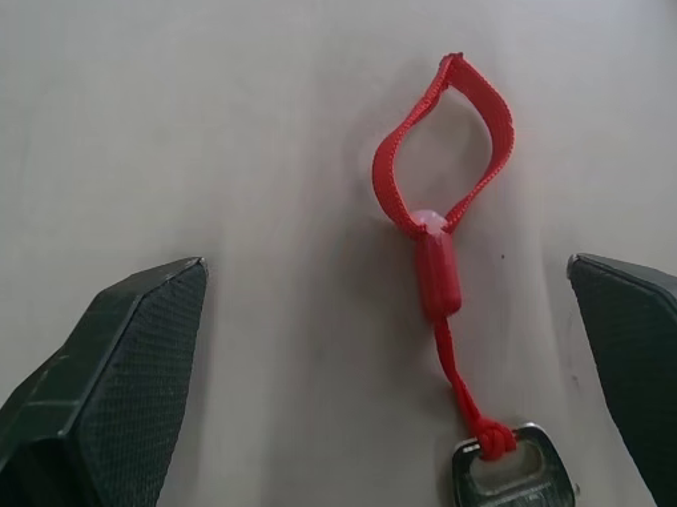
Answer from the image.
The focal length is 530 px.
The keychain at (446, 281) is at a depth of 10.7cm.
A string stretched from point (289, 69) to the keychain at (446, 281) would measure 6.6cm.
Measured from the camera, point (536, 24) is 15.0cm away.
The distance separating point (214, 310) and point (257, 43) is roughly 7.0cm.
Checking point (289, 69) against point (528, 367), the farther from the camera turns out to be point (289, 69).
